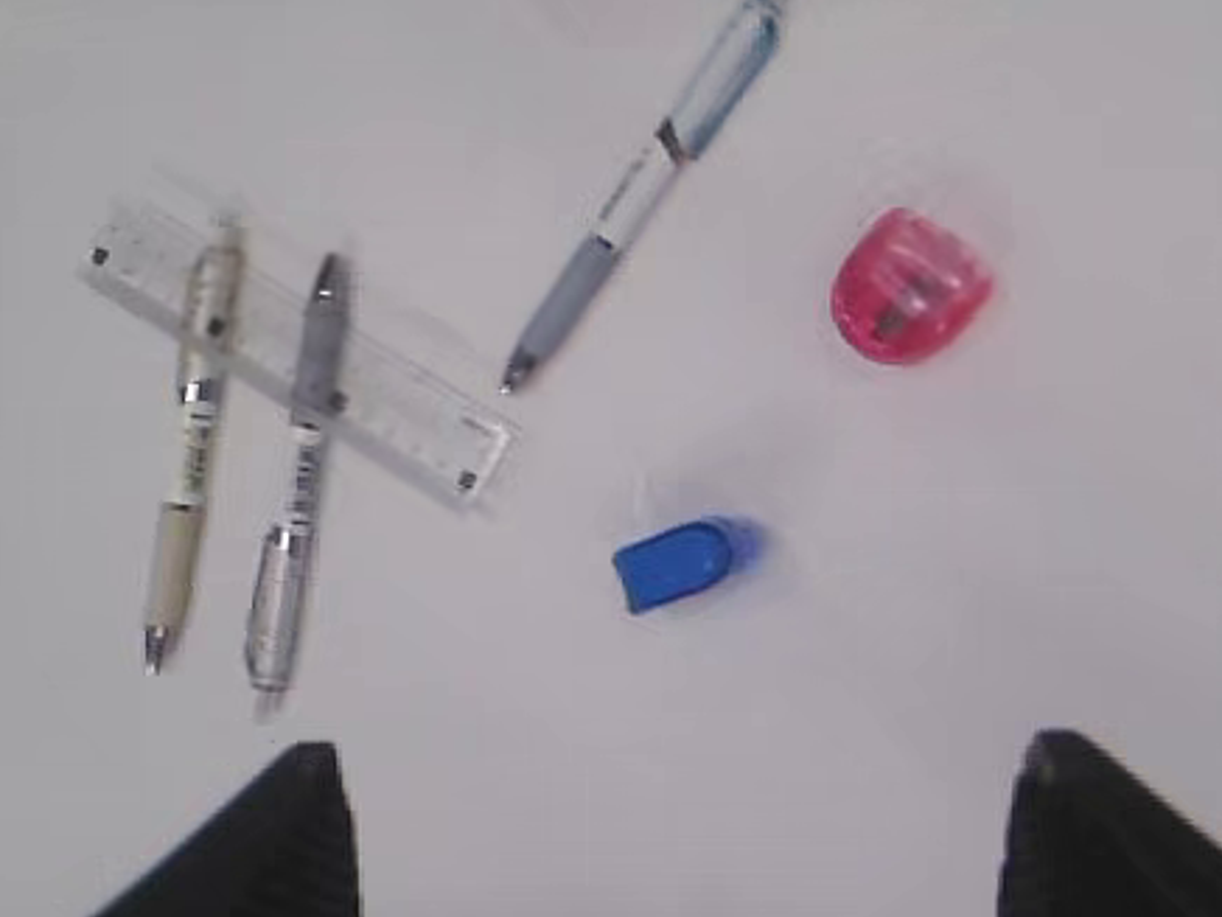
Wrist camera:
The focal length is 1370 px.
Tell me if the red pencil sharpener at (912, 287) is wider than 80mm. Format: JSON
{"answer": false}
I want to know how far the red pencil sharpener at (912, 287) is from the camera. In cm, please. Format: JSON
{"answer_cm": 38.0}
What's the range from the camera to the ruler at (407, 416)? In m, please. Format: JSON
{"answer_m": 0.434}
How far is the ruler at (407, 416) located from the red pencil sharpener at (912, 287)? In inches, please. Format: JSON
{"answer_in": 6.4}
